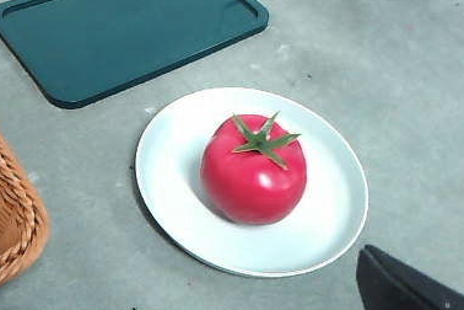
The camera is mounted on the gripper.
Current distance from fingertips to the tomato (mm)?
approx. 297 millimetres
